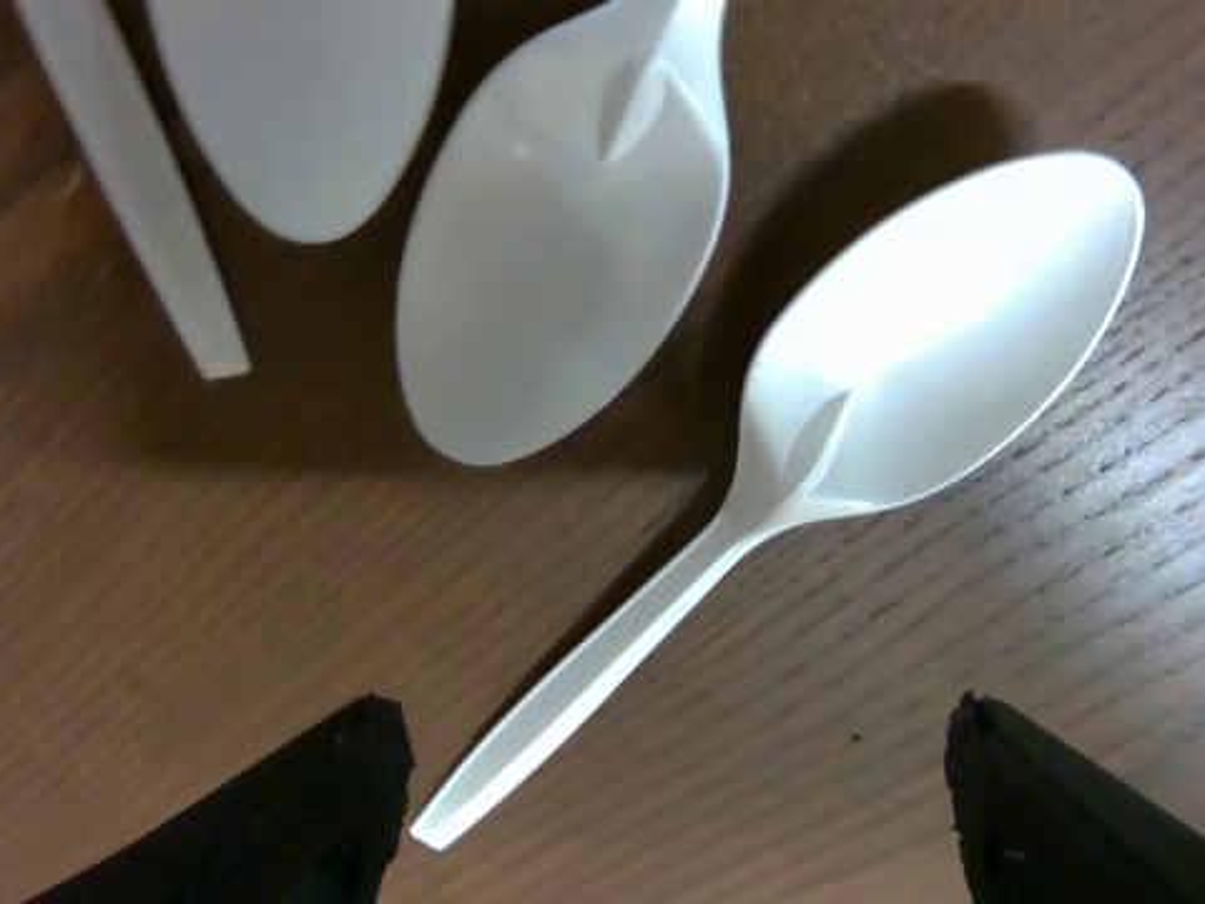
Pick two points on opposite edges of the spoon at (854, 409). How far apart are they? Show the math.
True span ≈ 14.2 cm
Edges: (472, 751), (1124, 170)
Span in the image = √((1124 − 472)² + (751 − 170)²) = 873 px
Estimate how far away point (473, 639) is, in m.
0.15
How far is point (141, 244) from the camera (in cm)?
12.1
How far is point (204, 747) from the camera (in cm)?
15.9
